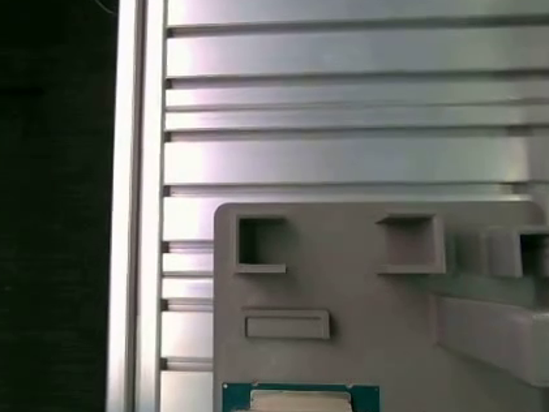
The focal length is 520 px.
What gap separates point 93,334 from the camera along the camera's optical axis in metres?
1.209

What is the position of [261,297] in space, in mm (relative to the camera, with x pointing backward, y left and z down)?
(-348, 9, 61)

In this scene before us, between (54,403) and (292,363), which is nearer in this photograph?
(292,363)

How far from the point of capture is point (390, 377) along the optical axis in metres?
0.352

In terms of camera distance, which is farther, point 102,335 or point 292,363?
point 102,335

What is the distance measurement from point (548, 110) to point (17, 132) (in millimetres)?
1220

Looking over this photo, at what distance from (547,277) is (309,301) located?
0.487 ft

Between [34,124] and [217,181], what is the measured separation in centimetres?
107.8

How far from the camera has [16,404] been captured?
1.190 m

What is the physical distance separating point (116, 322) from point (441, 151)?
25.2 centimetres

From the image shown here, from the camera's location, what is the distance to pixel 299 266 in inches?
13.85

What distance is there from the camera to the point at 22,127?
1.253 m

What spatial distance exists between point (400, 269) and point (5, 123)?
122.0cm

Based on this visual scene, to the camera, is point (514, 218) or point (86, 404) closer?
point (514, 218)

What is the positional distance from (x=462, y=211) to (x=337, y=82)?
0.402 ft

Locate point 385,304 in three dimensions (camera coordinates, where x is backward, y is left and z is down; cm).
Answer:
(-35.5, -7.3, 6.5)

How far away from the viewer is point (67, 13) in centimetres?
128.6

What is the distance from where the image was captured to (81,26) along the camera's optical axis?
128.3cm

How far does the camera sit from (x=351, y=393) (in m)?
0.162

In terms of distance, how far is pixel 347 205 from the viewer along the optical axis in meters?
0.357

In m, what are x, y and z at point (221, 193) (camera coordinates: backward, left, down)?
(-0.361, 0.038, -0.009)
